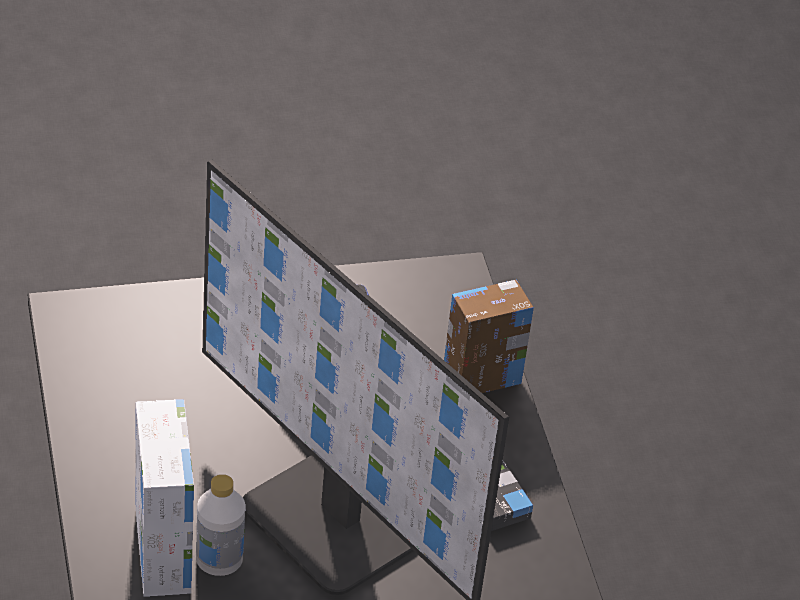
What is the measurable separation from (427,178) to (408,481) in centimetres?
197.3

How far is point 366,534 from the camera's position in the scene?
3299 mm

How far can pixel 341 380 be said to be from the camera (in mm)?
3114

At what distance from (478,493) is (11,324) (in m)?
1.849

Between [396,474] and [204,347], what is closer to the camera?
[396,474]

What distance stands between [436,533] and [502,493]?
10.86 inches

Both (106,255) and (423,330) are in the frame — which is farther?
(106,255)

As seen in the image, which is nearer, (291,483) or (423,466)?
(423,466)

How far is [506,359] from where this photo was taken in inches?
137.51

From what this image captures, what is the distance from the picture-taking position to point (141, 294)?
11.881ft

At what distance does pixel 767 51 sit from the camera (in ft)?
17.745

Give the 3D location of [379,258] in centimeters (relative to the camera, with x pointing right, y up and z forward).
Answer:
(-4.2, 8.4, 481.2)

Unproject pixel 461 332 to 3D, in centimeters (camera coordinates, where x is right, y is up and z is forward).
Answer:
(8.9, -4.7, 344.1)

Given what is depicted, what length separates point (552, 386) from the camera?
458.9 centimetres

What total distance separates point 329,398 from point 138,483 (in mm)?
283

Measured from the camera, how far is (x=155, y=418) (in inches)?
123.54

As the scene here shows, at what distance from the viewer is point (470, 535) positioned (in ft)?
9.928
